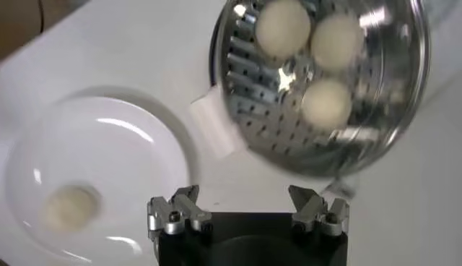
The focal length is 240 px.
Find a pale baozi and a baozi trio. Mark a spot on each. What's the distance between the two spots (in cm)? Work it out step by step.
Pale baozi: pixel (71, 206), depth ≈ 43.4 cm
Baozi trio: pixel (337, 42), depth ≈ 32.5 cm
Difference in the image plane ≈ 50.7 cm
Depth difference = 43.4 − 32.5 = 10.9 cm
Total distance = √(difference in the image plane² + depth difference²) = √(50.7² + 10.9²) = 51.9 cm
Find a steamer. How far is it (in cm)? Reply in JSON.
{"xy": [404, 101], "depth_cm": 33.7}
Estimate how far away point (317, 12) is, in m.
0.350
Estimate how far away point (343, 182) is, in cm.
57.4
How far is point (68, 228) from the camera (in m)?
0.439
